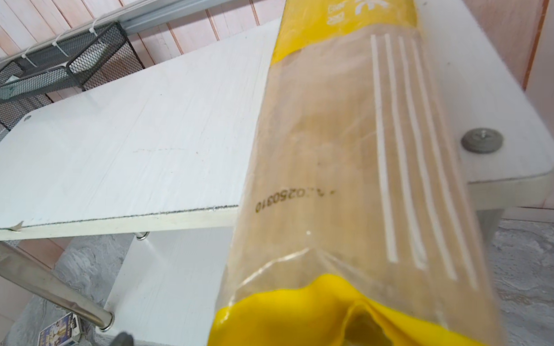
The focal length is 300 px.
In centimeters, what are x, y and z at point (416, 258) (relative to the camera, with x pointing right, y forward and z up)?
(3.3, 8.3, -2.0)

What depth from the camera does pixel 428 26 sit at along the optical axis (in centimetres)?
19.4

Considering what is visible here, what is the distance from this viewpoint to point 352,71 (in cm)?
13.8

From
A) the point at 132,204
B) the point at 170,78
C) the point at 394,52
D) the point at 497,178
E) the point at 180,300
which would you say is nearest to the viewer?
the point at 497,178

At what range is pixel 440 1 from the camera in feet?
0.68

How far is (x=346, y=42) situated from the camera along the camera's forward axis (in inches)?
6.12

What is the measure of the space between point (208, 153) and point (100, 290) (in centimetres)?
57.6

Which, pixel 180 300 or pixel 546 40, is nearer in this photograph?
pixel 546 40

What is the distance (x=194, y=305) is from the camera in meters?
0.43

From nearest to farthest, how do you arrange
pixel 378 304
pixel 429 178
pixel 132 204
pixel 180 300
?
1. pixel 378 304
2. pixel 429 178
3. pixel 132 204
4. pixel 180 300

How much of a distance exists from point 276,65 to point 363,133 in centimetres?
8.2

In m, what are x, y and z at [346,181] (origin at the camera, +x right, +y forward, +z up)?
(0.020, 0.100, -0.002)

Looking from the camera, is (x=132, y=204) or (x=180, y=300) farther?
(x=180, y=300)

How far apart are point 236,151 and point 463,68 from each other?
117mm

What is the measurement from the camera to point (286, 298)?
0.08 meters

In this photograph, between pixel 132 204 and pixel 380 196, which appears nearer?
pixel 380 196

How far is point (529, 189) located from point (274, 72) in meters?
0.11

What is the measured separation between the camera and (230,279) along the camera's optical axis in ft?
0.30

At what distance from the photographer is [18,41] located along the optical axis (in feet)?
1.78

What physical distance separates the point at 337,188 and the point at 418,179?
2.3 centimetres

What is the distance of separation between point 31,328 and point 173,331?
42.4 cm

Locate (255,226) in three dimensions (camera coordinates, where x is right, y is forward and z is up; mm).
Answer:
(-8, 100, -17)

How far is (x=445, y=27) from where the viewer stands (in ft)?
0.62
